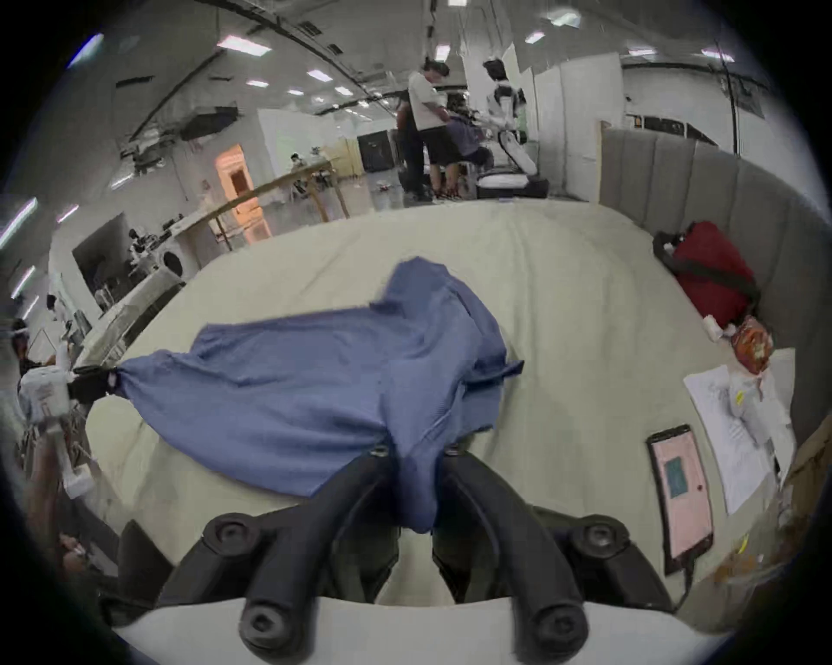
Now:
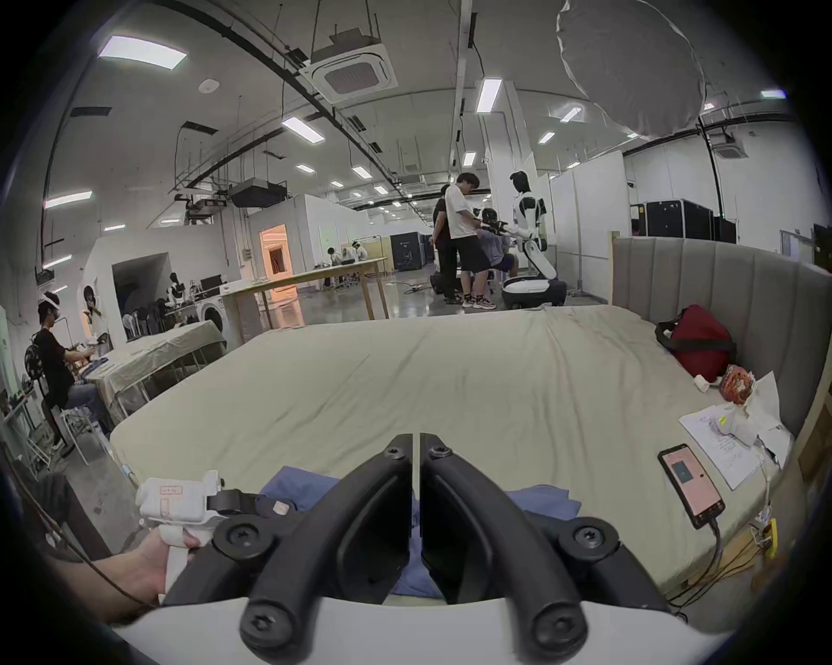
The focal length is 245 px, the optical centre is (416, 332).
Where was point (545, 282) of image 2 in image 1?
[523, 177]
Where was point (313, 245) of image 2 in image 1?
[273, 159]
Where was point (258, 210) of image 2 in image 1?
[211, 137]
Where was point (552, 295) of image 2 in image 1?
[532, 192]
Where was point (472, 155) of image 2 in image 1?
[446, 49]
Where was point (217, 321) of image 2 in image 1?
[173, 263]
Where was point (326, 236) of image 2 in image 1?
[288, 147]
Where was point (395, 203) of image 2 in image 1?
[362, 103]
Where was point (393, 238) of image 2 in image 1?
[360, 139]
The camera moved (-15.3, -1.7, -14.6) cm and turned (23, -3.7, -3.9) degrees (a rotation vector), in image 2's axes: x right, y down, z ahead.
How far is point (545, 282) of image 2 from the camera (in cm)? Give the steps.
Same point in image 1: (523, 177)
Lens distortion: too large to triangulate
Depth ≈ 231.1 cm
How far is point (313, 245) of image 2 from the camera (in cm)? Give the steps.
Same point in image 1: (273, 159)
Lens distortion: too large to triangulate
Depth ≈ 663.2 cm
